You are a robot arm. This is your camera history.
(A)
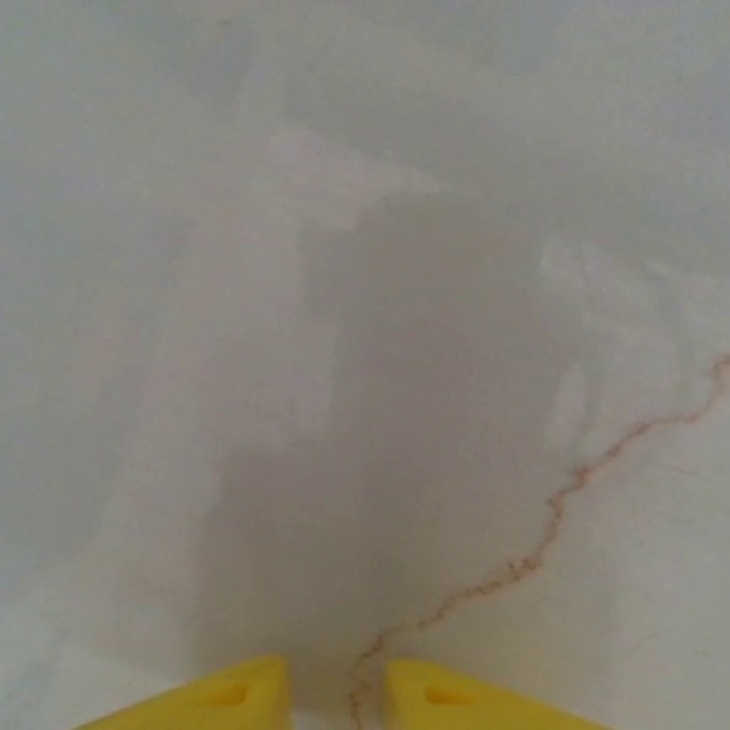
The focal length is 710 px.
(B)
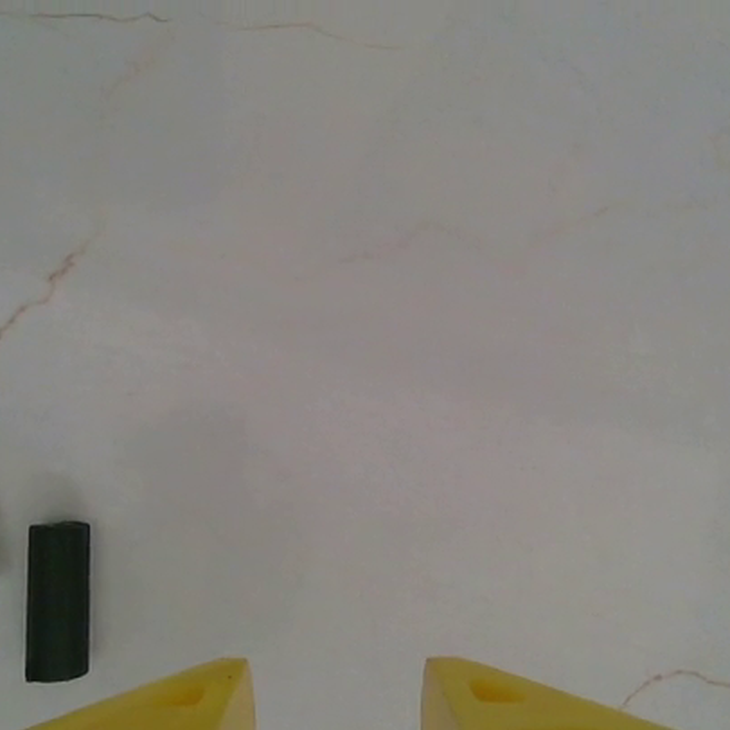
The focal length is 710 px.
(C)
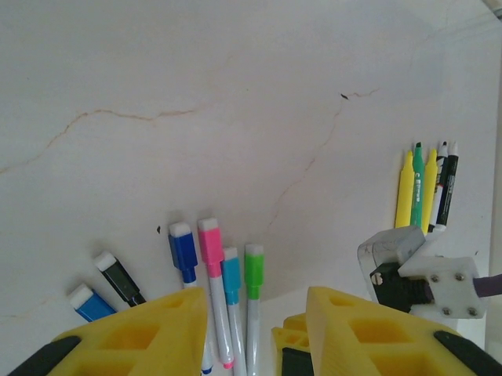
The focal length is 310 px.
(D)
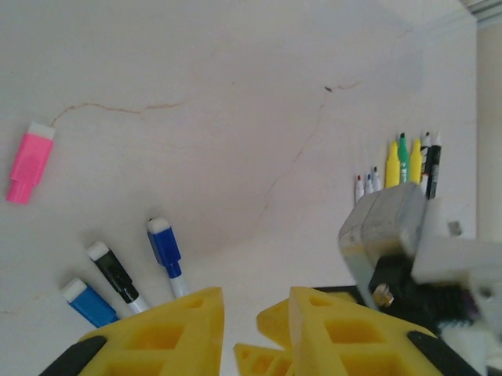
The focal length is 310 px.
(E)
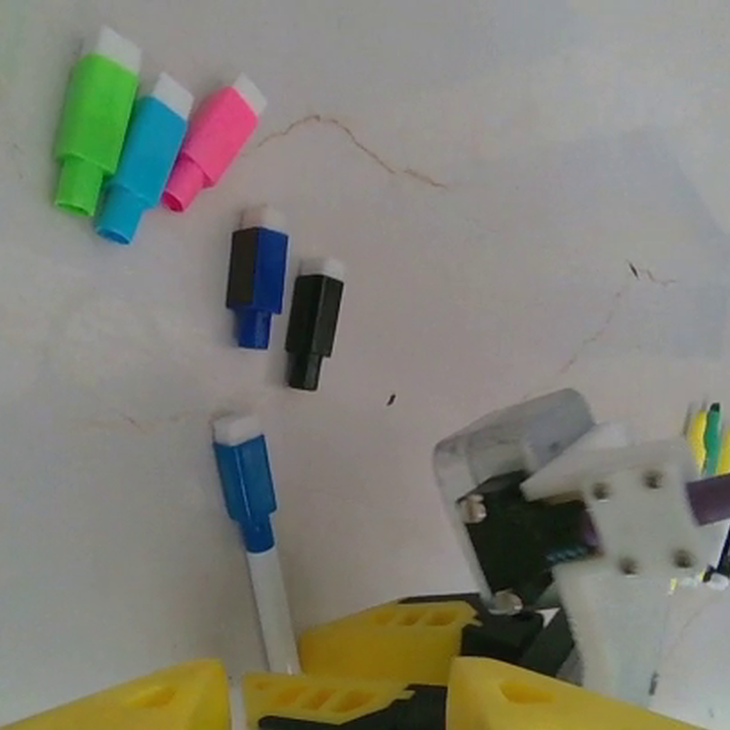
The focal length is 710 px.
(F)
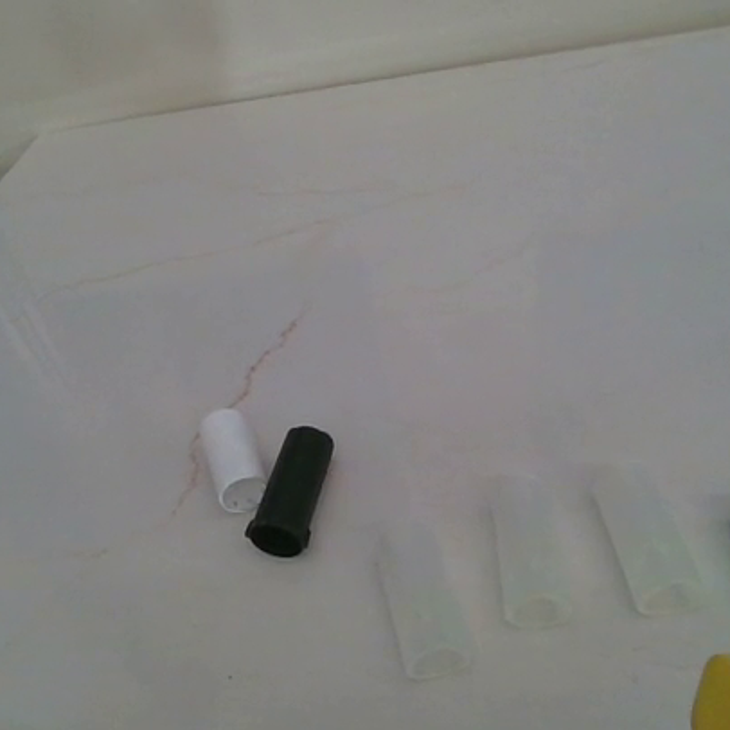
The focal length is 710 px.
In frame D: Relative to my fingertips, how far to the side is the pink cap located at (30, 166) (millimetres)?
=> left: 112
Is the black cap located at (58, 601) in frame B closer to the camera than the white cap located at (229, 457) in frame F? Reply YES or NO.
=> YES
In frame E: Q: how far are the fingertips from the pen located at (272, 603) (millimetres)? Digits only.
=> 132
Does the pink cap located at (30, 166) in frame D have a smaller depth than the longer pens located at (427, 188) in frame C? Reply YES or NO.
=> YES
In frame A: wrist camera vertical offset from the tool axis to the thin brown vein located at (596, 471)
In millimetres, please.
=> up: 30
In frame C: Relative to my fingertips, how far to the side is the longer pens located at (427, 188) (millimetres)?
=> right: 225
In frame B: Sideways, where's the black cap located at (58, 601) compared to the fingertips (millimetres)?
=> left: 68
